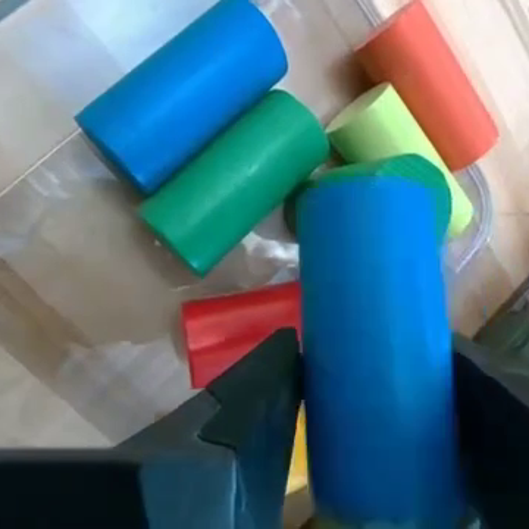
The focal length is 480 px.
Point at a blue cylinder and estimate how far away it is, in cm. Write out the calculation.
Pixel: (209, 74)
Endpoints: (154, 51), (222, 129)
Apparent size = √((222 - 154)² + (129 - 51)²) = 103 px
Physical size ≈ 2.9 cm
Distance from the camera = focal length × physical size / apparent size = 480 × 2.9 / 103 = 13.5 cm
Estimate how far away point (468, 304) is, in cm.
23.4
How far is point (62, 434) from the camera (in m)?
0.16
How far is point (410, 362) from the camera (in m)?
0.08
